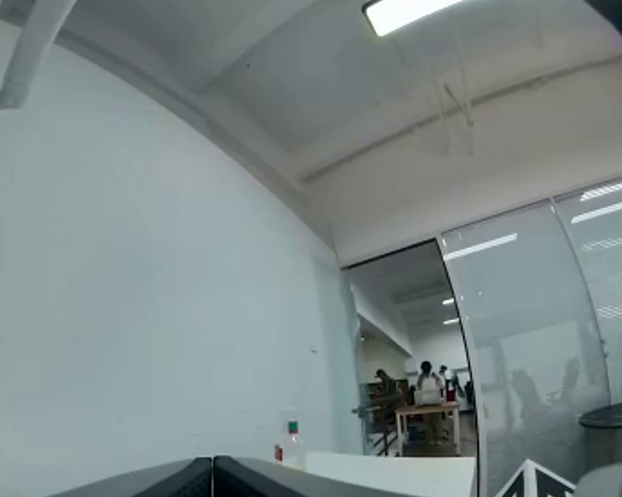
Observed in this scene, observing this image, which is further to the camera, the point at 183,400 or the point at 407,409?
the point at 407,409

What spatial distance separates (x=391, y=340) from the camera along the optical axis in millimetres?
3392

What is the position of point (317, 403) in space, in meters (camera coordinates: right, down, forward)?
(0.084, 0.903, 1.491)

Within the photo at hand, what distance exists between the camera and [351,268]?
2.847 meters

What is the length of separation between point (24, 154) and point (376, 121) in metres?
2.839

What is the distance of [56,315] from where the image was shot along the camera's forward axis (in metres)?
0.453

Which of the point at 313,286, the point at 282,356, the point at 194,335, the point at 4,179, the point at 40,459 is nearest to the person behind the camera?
the point at 40,459

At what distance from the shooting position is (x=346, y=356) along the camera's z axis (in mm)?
2170

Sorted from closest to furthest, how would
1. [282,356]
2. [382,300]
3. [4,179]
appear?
[4,179], [282,356], [382,300]

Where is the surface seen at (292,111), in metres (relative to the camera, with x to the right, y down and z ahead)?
(-0.113, -1.207, 2.466)

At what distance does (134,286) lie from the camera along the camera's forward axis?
2.287 ft

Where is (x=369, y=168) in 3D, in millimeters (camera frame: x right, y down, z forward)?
(623, -832, 3083)

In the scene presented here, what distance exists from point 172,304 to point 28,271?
1.504 feet

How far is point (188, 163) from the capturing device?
1.205m

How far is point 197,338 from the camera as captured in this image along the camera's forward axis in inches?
33.42

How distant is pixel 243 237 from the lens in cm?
138.1

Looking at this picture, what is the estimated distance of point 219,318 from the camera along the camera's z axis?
0.992m

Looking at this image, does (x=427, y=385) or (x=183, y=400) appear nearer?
(x=183, y=400)

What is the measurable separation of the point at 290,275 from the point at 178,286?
917 millimetres

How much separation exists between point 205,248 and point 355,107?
2156 mm

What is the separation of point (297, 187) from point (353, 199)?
587 mm

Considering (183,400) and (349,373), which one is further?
(349,373)

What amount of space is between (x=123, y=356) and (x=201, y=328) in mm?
332
